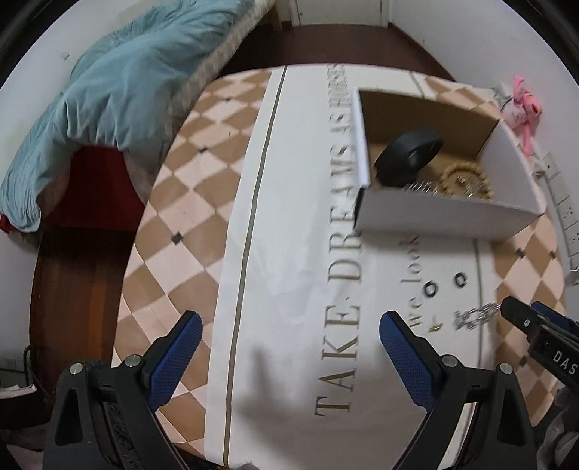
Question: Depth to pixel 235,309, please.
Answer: 7.3in

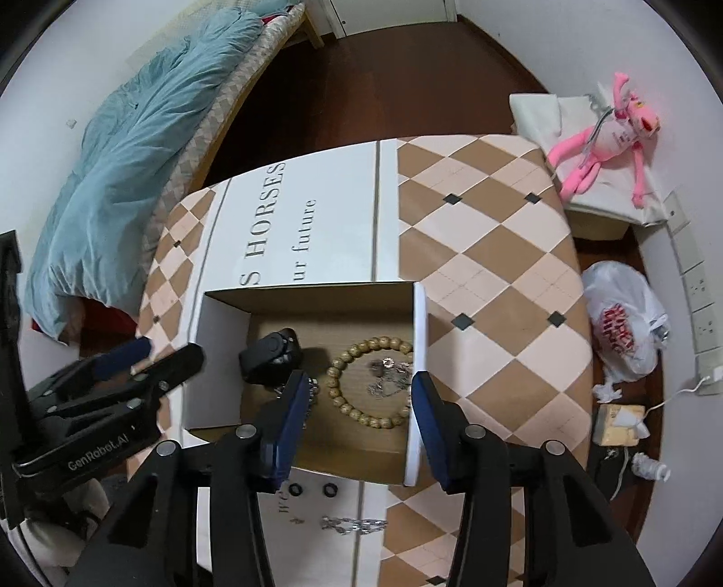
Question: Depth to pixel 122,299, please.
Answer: 13.8in

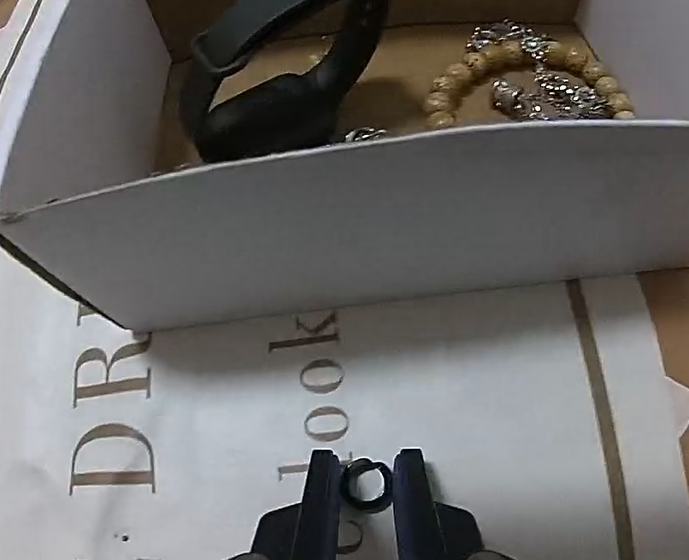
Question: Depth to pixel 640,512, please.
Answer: 4.5in

